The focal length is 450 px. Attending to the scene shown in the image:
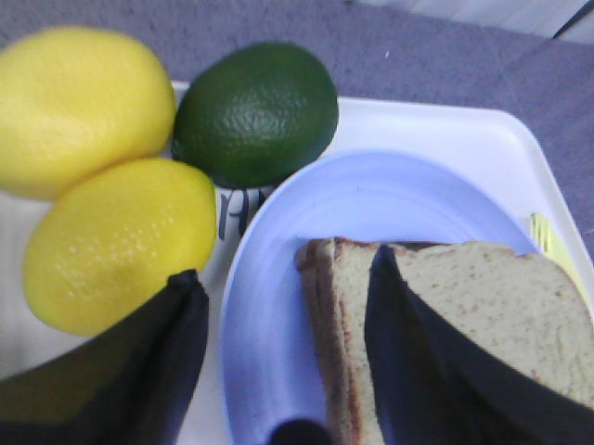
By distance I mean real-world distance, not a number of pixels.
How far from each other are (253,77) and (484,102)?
26.5 centimetres

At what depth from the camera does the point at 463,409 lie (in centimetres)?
7.2

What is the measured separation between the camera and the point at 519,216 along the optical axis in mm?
346

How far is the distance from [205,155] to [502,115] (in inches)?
10.76

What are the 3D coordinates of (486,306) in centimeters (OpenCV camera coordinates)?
(8.9, 4.9, 21.6)

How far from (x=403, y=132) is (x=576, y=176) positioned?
0.201m

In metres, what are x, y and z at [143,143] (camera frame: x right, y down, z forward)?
(-0.062, -0.024, 0.184)

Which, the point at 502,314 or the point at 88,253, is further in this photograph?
the point at 502,314

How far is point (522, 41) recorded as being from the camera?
0.477m

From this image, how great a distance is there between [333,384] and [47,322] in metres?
0.111

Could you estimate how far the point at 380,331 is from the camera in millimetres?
115

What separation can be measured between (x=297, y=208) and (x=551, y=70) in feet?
1.229

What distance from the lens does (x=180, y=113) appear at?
0.701ft

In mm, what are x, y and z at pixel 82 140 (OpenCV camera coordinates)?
(-81, -23, 172)

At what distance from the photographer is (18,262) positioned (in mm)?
193

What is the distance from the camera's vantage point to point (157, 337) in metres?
0.085

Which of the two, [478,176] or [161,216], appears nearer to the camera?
[161,216]

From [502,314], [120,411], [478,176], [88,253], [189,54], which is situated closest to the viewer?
[120,411]

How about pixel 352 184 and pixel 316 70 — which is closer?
pixel 316 70

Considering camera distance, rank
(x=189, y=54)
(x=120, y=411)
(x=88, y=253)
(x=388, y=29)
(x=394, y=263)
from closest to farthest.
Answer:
(x=120, y=411)
(x=394, y=263)
(x=88, y=253)
(x=189, y=54)
(x=388, y=29)

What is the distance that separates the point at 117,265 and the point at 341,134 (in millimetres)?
179

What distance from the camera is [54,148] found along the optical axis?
16.9 cm

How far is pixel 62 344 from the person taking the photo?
0.624 ft
